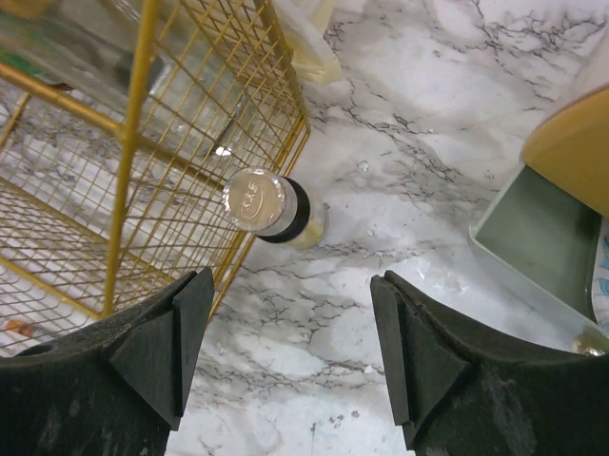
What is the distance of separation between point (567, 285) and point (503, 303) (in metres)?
0.05

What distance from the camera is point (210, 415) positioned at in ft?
1.01

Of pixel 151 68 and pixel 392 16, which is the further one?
pixel 392 16

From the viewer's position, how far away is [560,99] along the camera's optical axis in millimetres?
167

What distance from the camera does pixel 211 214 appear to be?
316 mm

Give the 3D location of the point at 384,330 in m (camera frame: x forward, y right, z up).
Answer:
(0.130, 0.027, -0.035)

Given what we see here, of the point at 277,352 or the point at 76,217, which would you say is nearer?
the point at 277,352

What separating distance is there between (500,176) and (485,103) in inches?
2.32

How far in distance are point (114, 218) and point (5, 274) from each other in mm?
304

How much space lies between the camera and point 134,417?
83 millimetres

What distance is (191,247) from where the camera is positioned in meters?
0.32

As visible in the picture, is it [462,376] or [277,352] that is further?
[277,352]

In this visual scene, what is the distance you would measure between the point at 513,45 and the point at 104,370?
0.34 m

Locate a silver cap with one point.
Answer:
[271, 208]

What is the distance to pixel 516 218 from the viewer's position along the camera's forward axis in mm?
235

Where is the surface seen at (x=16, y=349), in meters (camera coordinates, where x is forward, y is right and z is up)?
(0.333, -0.263, -0.107)

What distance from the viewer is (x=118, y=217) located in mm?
124

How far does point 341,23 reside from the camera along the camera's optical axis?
30.8cm
